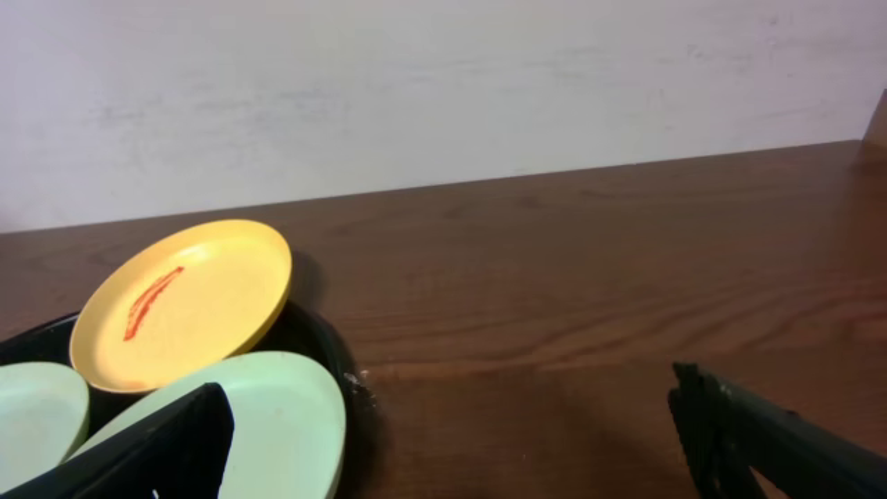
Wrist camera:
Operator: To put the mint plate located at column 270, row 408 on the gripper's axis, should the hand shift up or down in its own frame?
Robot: You'd move down.
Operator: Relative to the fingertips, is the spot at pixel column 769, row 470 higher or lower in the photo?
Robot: In the photo, the spot at pixel column 769, row 470 appears lower than the fingertips.
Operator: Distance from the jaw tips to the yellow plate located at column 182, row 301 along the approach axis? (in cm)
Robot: Roughly 27 cm.
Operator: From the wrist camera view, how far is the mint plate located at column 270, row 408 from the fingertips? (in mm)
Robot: 237 mm in a straight line.
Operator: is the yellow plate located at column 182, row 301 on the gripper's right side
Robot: Nope.
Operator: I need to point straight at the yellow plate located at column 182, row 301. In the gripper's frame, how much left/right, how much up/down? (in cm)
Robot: You'd move 23 cm left and 14 cm down.
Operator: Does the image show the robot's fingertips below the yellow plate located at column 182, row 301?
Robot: Yep.
